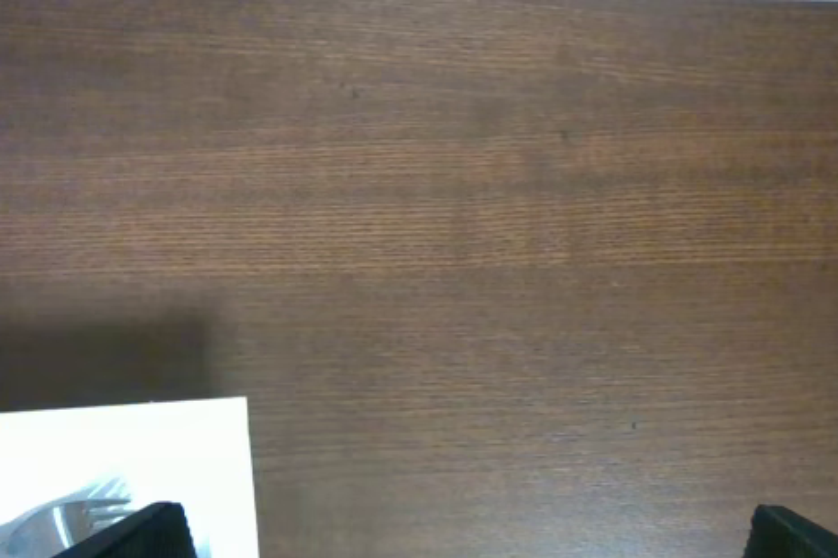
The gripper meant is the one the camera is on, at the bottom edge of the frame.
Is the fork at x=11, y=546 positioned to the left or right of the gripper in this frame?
left
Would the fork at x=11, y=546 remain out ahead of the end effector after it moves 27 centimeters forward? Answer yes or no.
no
